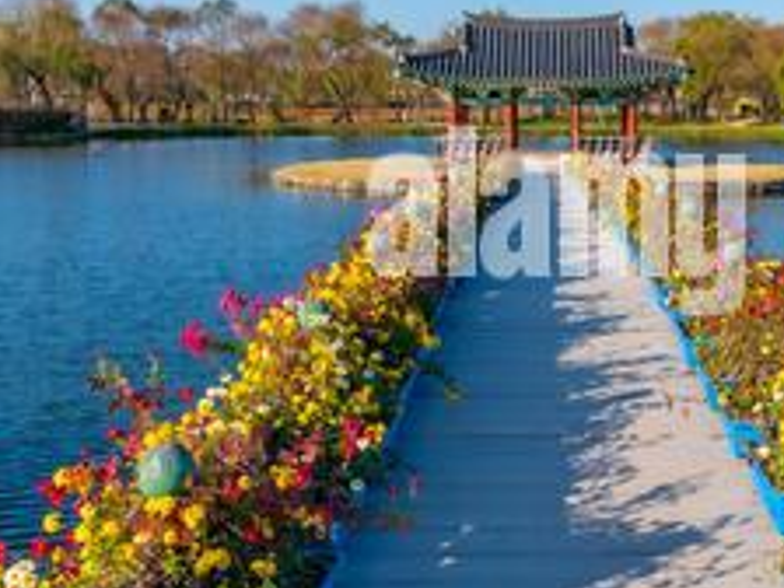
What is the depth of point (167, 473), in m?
3.557
